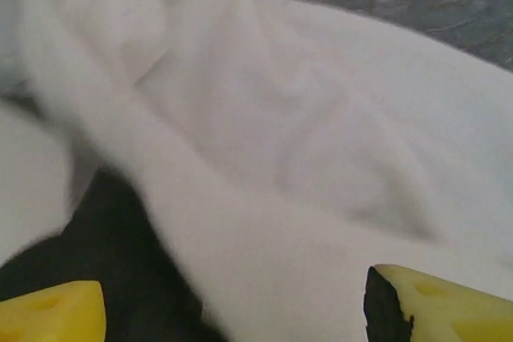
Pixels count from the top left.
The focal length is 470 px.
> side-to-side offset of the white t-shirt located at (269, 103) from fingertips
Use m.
Right by 0.013 meters.
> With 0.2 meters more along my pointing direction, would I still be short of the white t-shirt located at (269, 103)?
No.
